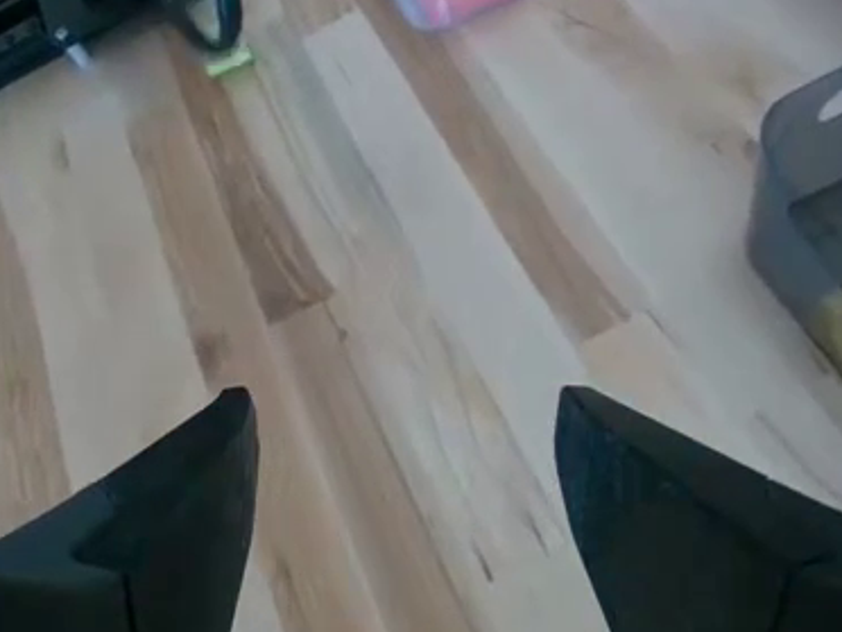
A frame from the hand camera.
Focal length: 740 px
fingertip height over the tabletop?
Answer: ~0.234 metres
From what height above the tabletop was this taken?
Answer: ~0.339 metres
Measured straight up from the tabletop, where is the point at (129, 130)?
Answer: ~0.000 metres
